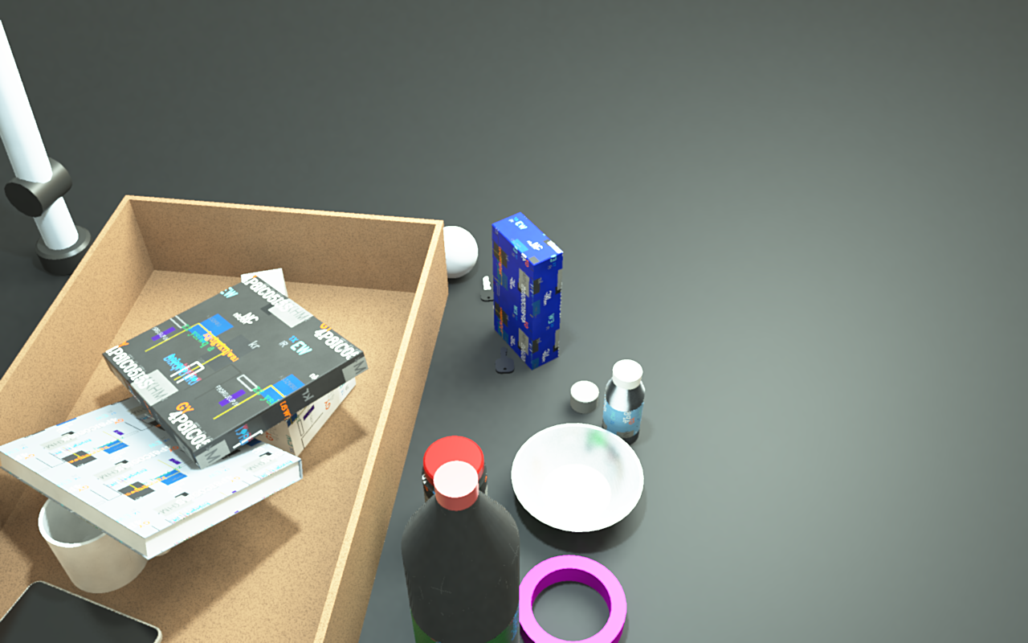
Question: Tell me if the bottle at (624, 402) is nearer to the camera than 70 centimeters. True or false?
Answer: False

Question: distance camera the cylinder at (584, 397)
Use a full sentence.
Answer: As far as I can tell, the cylinder at (584, 397) is 108.7 centimeters from the camera.

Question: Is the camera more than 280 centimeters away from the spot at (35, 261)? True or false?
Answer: False

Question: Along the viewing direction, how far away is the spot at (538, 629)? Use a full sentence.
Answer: In camera coordinates, the spot at (538, 629) has a depth of 88.6 centimeters.

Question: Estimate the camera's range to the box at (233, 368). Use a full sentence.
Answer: The camera is separated from the box at (233, 368) by 98.6 centimeters.

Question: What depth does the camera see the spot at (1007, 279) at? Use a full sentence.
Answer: The distance between the lens and the spot at (1007, 279) is 125.7 centimeters.

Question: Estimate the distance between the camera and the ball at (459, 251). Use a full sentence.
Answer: Along the camera's viewing axis, the ball at (459, 251) is 121.6 centimeters out.

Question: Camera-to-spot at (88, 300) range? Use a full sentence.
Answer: The estimated depth of the spot at (88, 300) from the camera is 111.5 centimeters.

